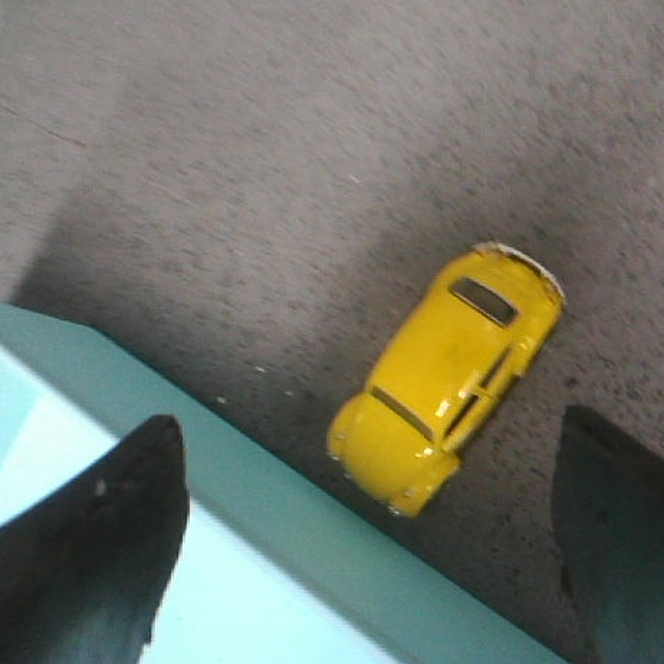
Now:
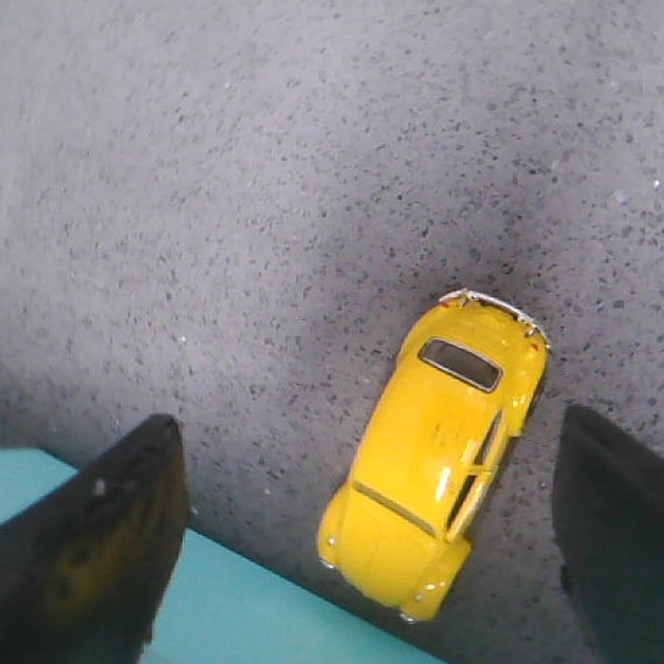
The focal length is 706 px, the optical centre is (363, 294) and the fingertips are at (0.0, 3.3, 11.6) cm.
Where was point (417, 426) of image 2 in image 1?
[434, 349]
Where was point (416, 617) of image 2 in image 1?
[401, 511]
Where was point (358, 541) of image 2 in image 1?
[364, 440]
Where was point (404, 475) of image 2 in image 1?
[415, 388]
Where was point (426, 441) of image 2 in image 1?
[439, 363]
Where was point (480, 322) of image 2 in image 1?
[507, 271]
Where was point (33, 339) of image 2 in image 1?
[104, 233]
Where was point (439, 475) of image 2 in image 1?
[444, 394]
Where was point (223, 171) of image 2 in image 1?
[301, 113]
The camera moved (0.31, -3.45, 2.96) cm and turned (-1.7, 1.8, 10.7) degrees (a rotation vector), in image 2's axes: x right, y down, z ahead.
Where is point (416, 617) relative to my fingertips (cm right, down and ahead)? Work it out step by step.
Match in image 1: (401, 511)
Lens distortion: small
Without the rotation = (401, 511) rotated by (1.7, -1.8, -10.7) degrees = (416, 479)
Parallax in y = 479 - 617 = -138 px
Pixels from centre = 479 - 294 = 185 px
Depth = (focal length * move down - pixels from centre * move ahead) / parallax = (706 * (-3.45) - 185 * 2.96) / (-138) = (-2435.7 - 547.6) / (-138) = -2983.3 / (-138) = 21.6 cm
Right of the camera = (x - centre x) * depth / focal length = (416 - 363) * 21.6 / 706 = 1.6 cm
Down from the camera = (y - centre y) * depth / focal length = (617 - 294) * 21.6 / 706 = 9.9 cm
Offset = (right, down, depth) - fingertips = (1.6, 9.9, 21.6) - (0.0, 3.3, 11.6) = (1.6, 6.6, 10.0) cm
If I closed now, would that point be between the fingertips? no
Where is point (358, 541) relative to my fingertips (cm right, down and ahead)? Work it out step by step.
Match in image 1: (364, 440)
Lens distortion: small
Without the rotation = (364, 440) rotated by (1.7, -1.8, -10.7) degrees = (367, 418)
Parallax in y = 418 - 541 = -123 px
Pixels from centre = 418 - 294 = 124 px
Depth = (focal length * move down - pixels from centre * move ahead) / parallax = (706 * (-3.45) - 124 * 2.96) / (-123) = (-2435.7 - 367.04) / (-123) = -2802.74 / (-123) = 22.8 cm
Right of the camera = (x - centre x) * depth / focal length = (358 - 363) * 22.8 / 706 = -0.2 cm
Down from the camera = (y - centre y) * depth / focal length = (541 - 294) * 22.8 / 706 = 8.0 cm
Offset = (right, down, depth) - fingertips = (-0.2, 8.0, 22.8) - (0.0, 3.3, 11.6) = (-0.2, 4.7, 11.2) cm
If I closed now, would that point be between the fingertips? no
